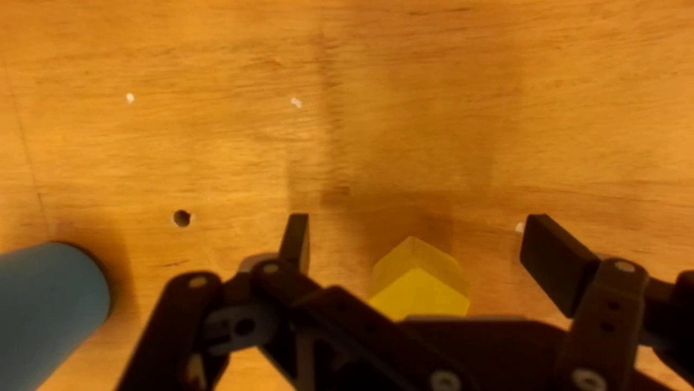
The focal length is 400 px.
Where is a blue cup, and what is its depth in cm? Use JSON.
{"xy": [49, 309], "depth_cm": 17.4}
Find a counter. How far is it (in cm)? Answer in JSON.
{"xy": [407, 108], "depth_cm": 17.7}
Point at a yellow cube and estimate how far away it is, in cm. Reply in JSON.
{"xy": [421, 291], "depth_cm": 14.4}
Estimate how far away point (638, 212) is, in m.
0.174
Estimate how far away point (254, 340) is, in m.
0.115
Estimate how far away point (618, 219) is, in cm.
17.6
